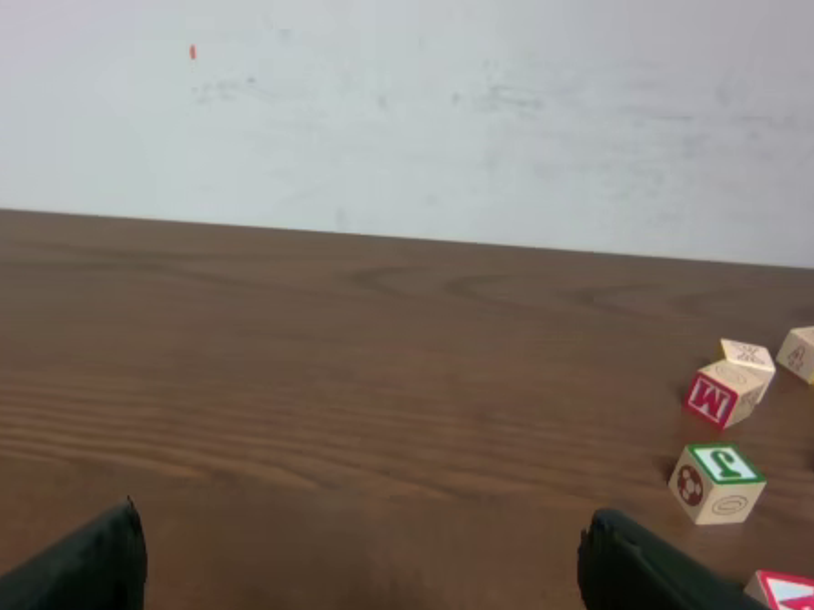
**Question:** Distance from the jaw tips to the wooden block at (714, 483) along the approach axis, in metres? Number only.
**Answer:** 0.160

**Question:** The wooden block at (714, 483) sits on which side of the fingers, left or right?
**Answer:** right

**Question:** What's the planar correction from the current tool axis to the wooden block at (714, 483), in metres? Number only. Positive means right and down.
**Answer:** [0.176, 0.127]

